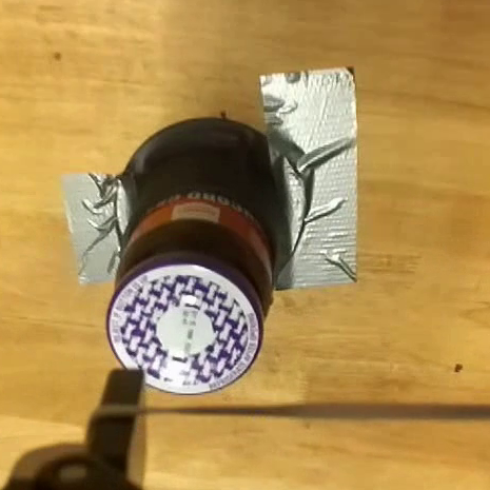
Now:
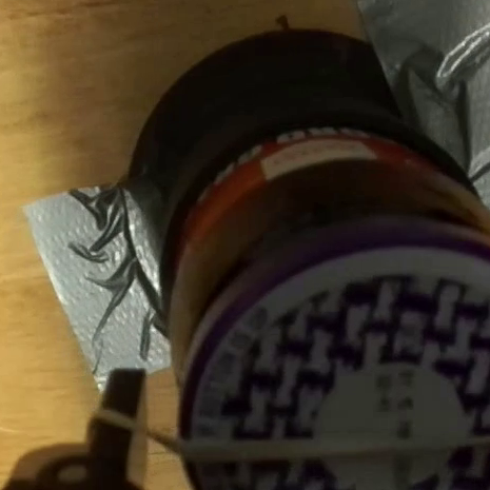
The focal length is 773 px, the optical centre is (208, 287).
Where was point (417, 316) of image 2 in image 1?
[201, 292]
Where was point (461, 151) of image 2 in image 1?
[304, 205]
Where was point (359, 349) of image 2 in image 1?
[178, 299]
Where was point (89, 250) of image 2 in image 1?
[92, 206]
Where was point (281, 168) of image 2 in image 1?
[179, 215]
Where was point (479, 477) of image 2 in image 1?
[216, 357]
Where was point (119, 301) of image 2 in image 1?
[102, 238]
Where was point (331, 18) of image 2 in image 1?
[249, 119]
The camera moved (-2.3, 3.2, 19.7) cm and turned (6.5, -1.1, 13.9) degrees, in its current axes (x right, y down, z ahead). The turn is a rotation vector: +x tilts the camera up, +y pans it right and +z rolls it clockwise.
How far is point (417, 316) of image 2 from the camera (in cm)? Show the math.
In image 1: (201, 292)
Lens distortion: small
With the camera's turn undone = (201, 292) rotated by (-6.5, 1.1, -13.9) degrees = (228, 379)
Disparity in x = 228 − 417 = -189 px
Pixels from centre = 228 − 208 = 20 px
Depth = (focal length × move right − pixels from centre × move ahead) ÷ disparity = (773 × (-2.3) − 20 × 19.7) ÷ (-189) = (-1777.9 − 394) ÷ (-189) = -2171.9 ÷ (-189) = 11.5 cm
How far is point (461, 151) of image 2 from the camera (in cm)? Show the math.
In image 1: (304, 205)
Lens distortion: small
With the camera's turn undone = (304, 205) rotated by (-6.5, 1.1, -13.9) degrees = (306, 270)
Disparity in x = 306 − 461 = -155 px
Pixels from centre = 306 − 208 = 98 px
Depth = (focal length × move right − pixels from centre × move ahead) ÷ disparity = (773 × (-2.3) − 98 × 19.7) ÷ (-155) = (-1777.9 − 1930.6) ÷ (-155) = -3708.5 ÷ (-155) = 23.9 cm
